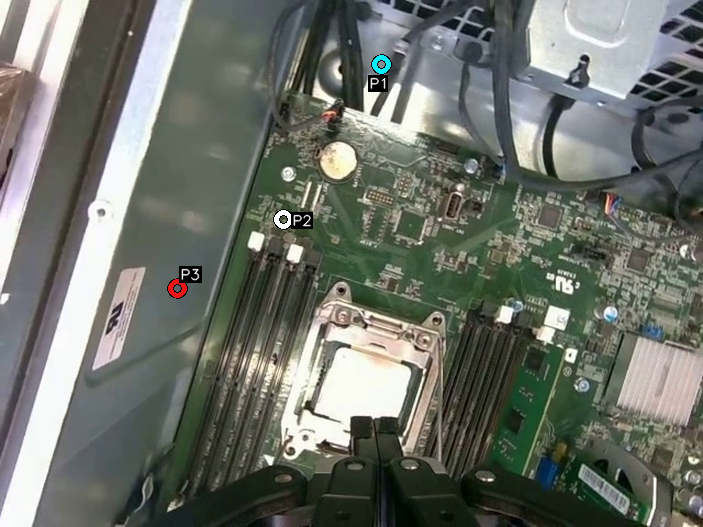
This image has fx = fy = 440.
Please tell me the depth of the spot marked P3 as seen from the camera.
17.3 cm

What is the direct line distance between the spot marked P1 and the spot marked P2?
10.9 cm

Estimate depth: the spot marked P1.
25.4 cm

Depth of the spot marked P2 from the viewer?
23.8 cm

